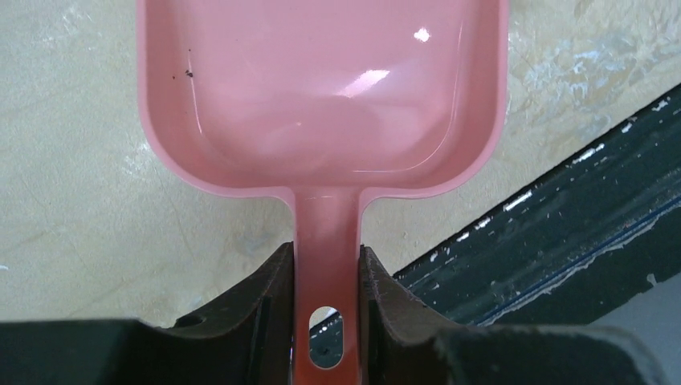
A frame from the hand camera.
Who is nearer to the camera, point (229, 241) or point (235, 358)? Answer in JSON.
=> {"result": "point (235, 358)"}
I need the actual distance from point (372, 300) to point (620, 120), not the on-screen one. [cm] A rough figure will do. Answer in JSON.
=> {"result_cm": 19}
distance from camera to point (372, 300) (cm)? A rough figure will do. Answer in JSON.
=> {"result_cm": 9}
